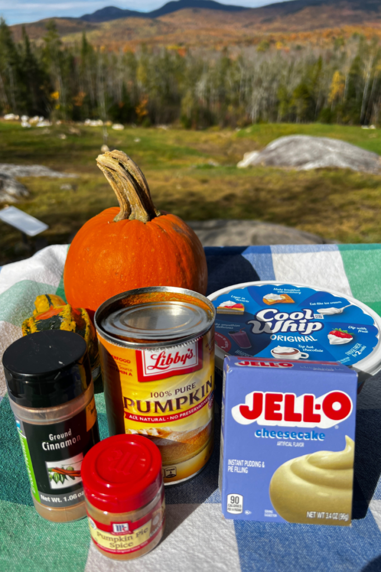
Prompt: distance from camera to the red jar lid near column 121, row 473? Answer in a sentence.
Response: In camera coordinates, the red jar lid near column 121, row 473 has a depth of 310 millimetres.

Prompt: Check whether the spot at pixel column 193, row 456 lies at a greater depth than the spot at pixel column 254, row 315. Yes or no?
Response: no

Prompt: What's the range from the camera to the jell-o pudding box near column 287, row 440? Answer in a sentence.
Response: Looking through the camera, the jell-o pudding box near column 287, row 440 is about 330 millimetres away.

